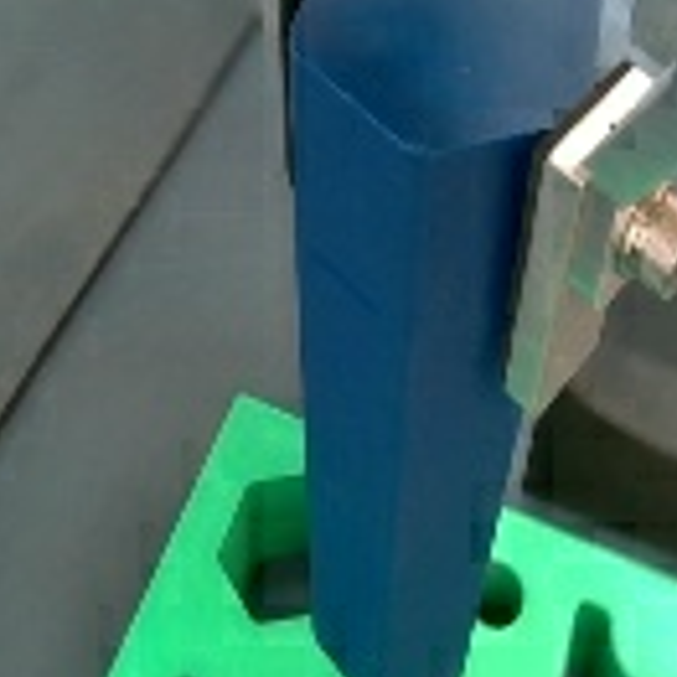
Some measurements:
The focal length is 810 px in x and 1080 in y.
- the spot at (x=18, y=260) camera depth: 42.0 cm
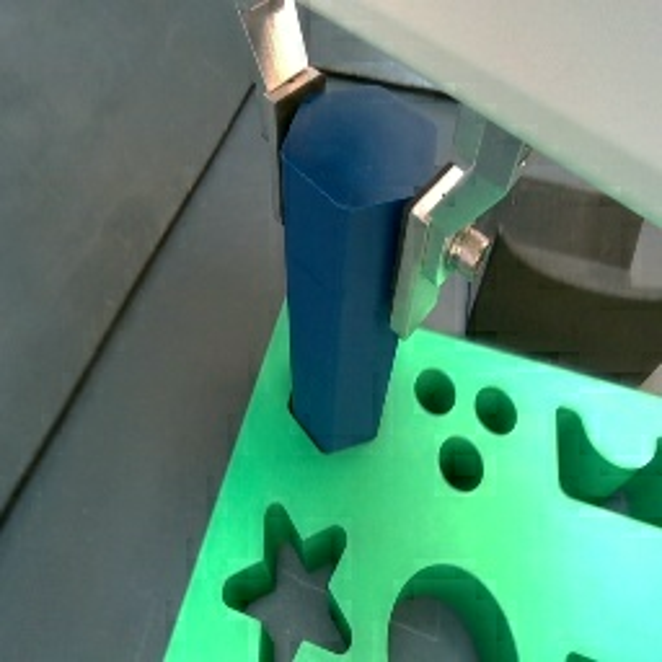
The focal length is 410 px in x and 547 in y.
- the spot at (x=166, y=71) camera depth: 35.7 cm
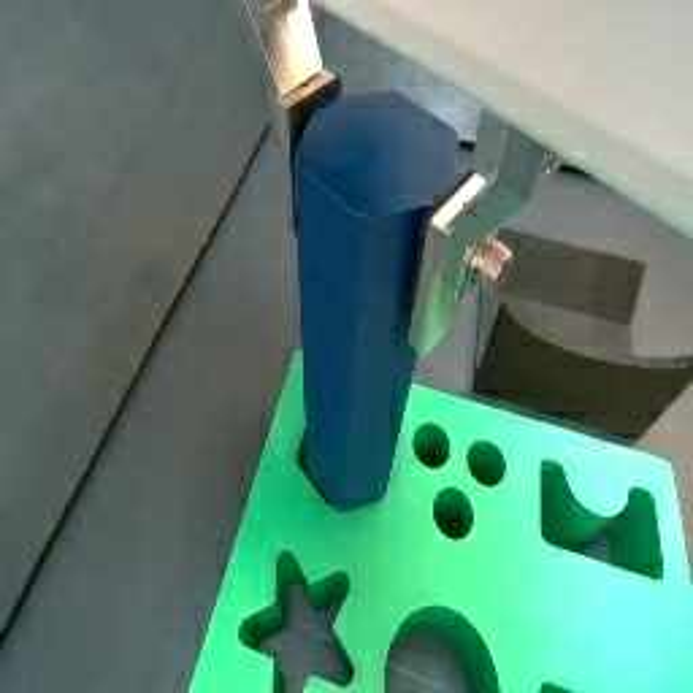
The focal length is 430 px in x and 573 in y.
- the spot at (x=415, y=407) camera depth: 25.5 cm
